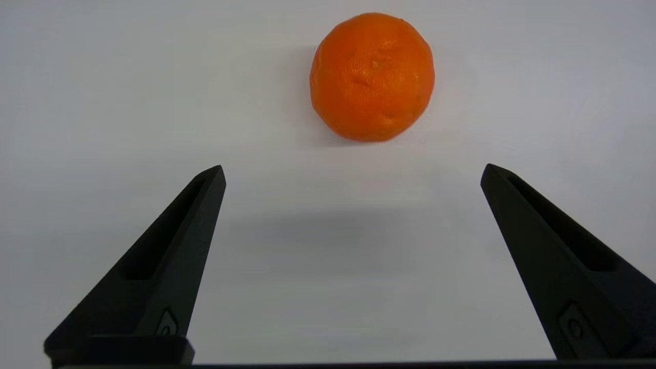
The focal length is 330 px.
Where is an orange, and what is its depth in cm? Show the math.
Position in the image: (372, 75)
Endpoints: (312, 63), (431, 92)
Span in the image = √((431 − 312)² + (92 − 63)²) = 122 px
Actual span ≈ 7.0 cm
Distance from the camera = focal length × actual span ÷ span in the image = 330 × 7.0 ÷ 122 = 18.9 cm
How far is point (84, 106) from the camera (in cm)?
24.4
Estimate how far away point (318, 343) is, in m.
0.271
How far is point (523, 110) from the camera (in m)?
0.248
